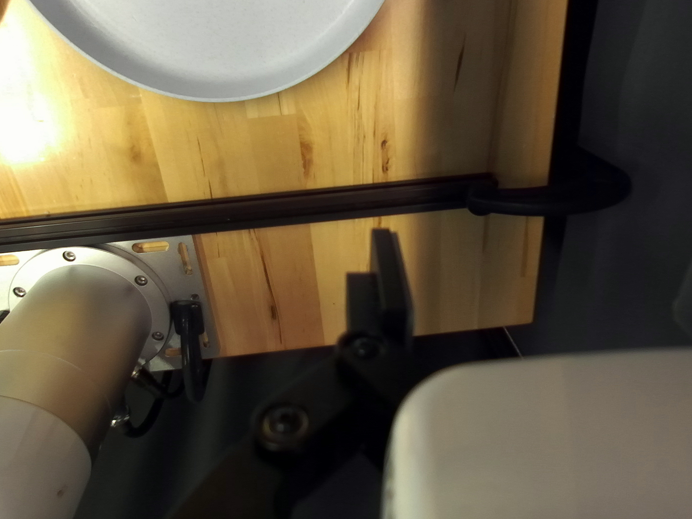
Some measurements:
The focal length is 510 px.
> How far off is point (210, 327) from whoever took this picture in metres? Answer in a sentence.
Its depth is about 0.442 meters.
> Can you tell how far point (247, 282) is from the camera in metres? Tell me briefly.
0.423 meters, roughly.
> Using depth, how far is point (210, 327) from point (171, 308) in metres? Tell me briefly.
Just about 0.037 meters.
> Estimate, in the real 3D scene, the distance from point (607, 23) to point (442, 71). Answer in metres. Answer in a sentence.
I'd say 0.176 meters.
> What is the distance between point (247, 282) and point (513, 248), measured point to point in metres? Answer in a sentence.
It comes to 0.226 meters.
> Find the depth of point (27, 142). Answer in metres. Tell me briefly.
Roughly 0.357 meters from the viewpoint.
